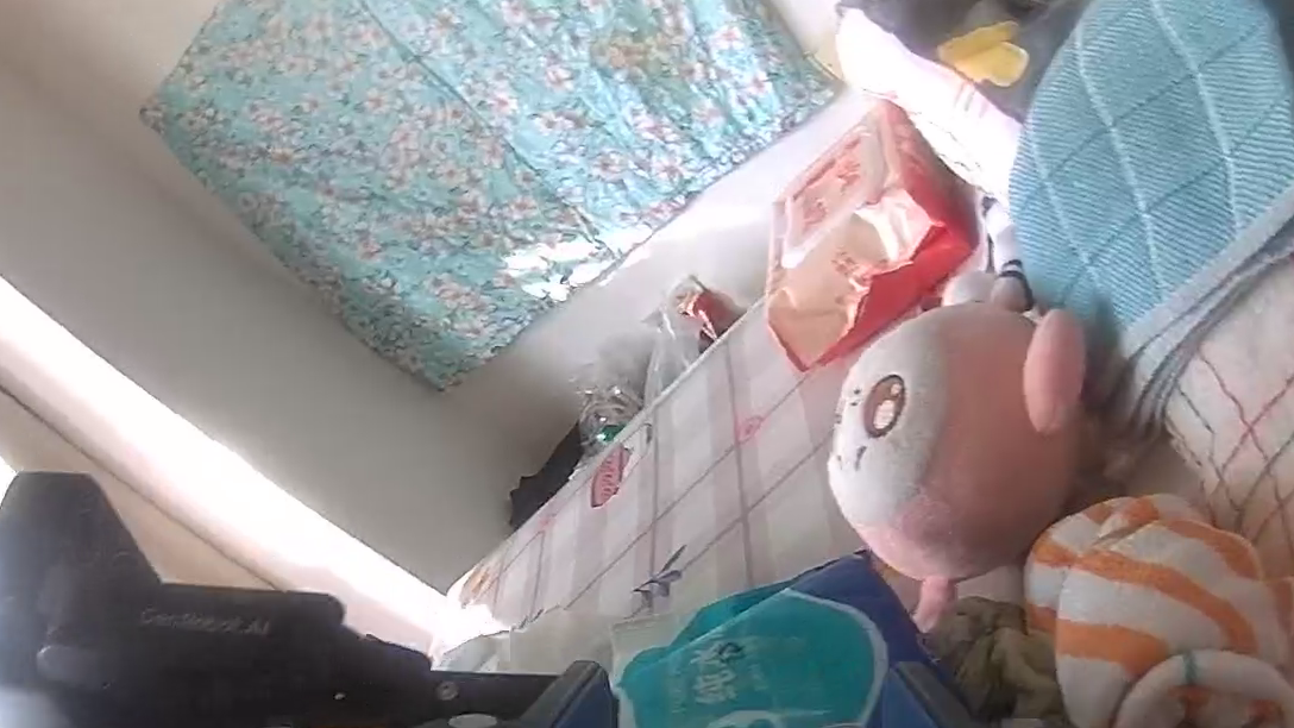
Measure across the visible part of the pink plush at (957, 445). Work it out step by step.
Actual span ≈ 8.4 cm
Edges: (847, 523), (1086, 356)
Apparent span = √((1086 - 847)² + (523 - 356)²) = 292 px
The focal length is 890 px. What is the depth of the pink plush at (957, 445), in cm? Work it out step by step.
Depth = focal length × actual span / apparent span = 890 × 8.4 / 292 = 25.6 cm
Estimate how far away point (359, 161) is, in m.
1.826
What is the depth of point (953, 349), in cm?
25.2
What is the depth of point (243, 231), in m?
1.923
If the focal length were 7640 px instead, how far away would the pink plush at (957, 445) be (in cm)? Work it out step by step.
Depth = focal length × actual span / apparent span = 7640 × 8.4 / 292 = 219.8 cm
